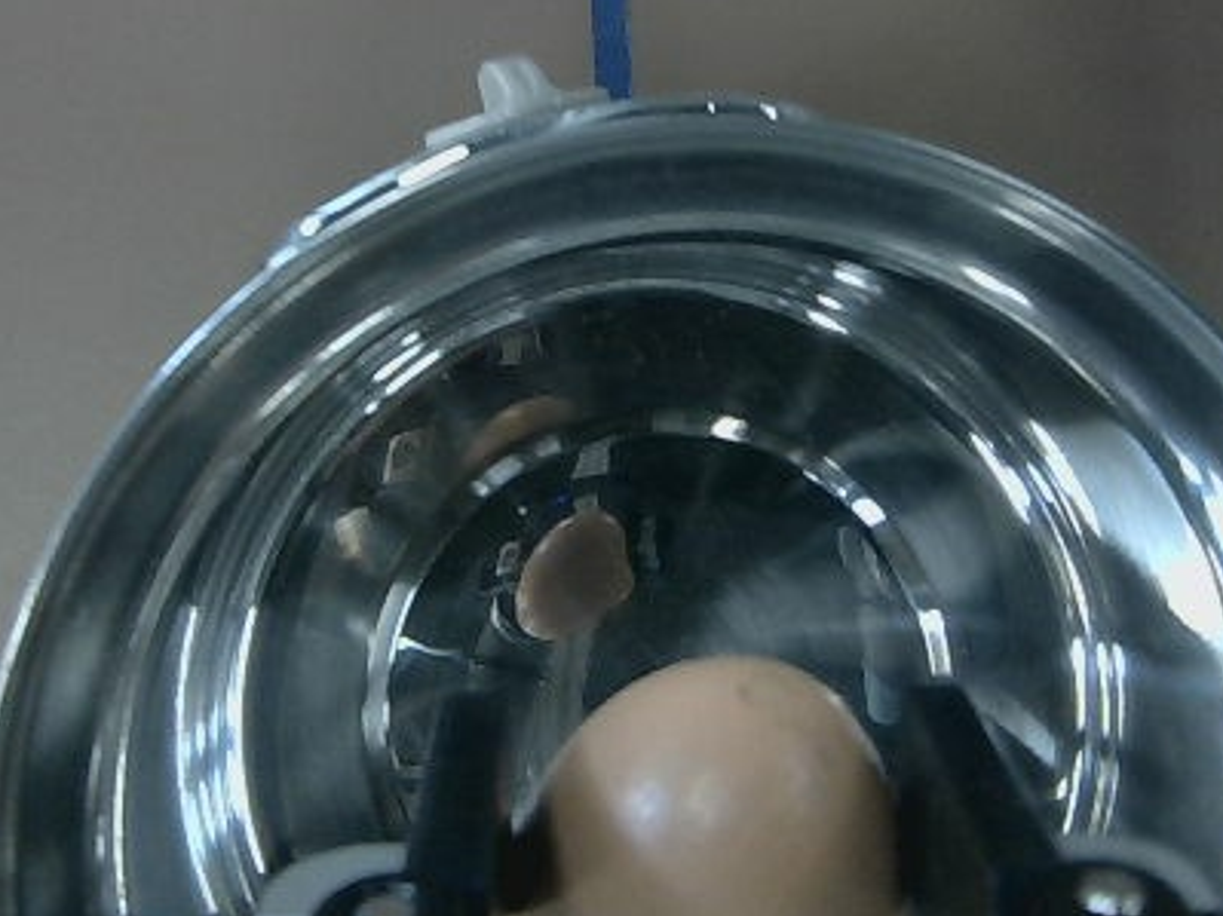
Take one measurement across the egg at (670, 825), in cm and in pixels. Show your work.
Actual size ≈ 4.0 cm
Edge pixels: (525, 825), (893, 825)
Size in pixels = 893 - 525 = 368 px
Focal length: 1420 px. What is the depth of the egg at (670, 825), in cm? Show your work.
Depth = focal length × actual size / size in pixels = 1420 × 4.0 / 368 = 15.4 cm
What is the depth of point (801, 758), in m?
0.152
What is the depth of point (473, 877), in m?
0.124
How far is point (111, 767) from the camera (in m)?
0.234
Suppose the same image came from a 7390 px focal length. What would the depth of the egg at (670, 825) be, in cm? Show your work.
Depth = focal length × actual size / size in pixels = 7390 × 4.0 / 368 = 80.3 cm
